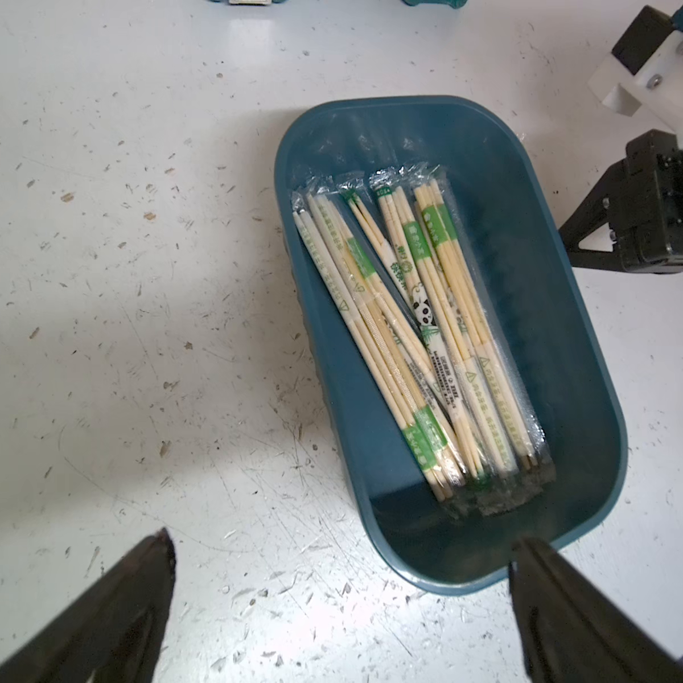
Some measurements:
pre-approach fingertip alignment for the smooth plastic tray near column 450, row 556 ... right: 6 centimeters / down: 10 centimeters
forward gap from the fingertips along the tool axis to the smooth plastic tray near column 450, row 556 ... 7 centimeters
